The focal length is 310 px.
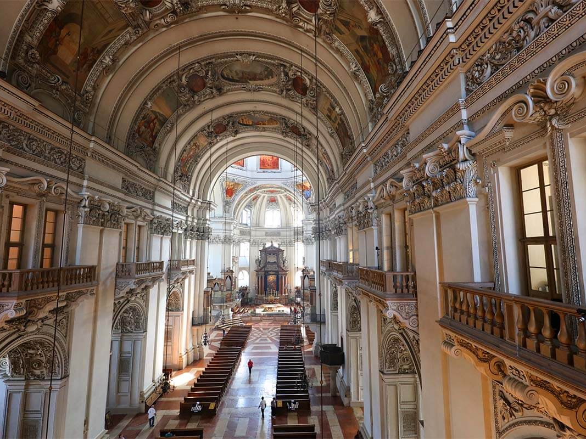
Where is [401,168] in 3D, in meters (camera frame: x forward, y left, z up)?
(7.07, -2.51, 1.19)

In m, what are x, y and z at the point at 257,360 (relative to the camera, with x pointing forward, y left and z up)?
(19.40, 2.24, -8.93)

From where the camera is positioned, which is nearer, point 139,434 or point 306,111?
point 139,434

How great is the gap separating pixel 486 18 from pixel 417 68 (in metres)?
1.59

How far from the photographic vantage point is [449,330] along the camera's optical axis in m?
4.10

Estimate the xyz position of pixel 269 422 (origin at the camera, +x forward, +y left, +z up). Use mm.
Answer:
(12088, 924, -8007)

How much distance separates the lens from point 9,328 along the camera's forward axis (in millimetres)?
6848

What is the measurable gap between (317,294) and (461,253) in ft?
59.4

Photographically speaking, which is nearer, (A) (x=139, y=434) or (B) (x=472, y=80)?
(B) (x=472, y=80)

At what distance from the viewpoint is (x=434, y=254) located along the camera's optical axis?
5.25 meters

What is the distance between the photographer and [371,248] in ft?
31.9

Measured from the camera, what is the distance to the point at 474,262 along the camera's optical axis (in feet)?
13.9

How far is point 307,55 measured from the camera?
10.9m

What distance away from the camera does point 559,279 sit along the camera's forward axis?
3.33 meters

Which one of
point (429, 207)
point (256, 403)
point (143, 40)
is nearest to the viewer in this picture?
point (429, 207)

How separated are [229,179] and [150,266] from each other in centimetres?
2085

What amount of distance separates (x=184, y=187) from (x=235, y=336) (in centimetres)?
1141

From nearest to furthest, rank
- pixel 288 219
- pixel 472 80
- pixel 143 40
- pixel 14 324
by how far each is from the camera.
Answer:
pixel 472 80
pixel 14 324
pixel 143 40
pixel 288 219

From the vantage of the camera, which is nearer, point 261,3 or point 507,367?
point 507,367

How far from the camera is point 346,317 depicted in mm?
13094

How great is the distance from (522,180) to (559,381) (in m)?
2.47

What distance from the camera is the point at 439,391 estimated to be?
504 centimetres

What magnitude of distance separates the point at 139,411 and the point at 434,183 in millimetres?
14734
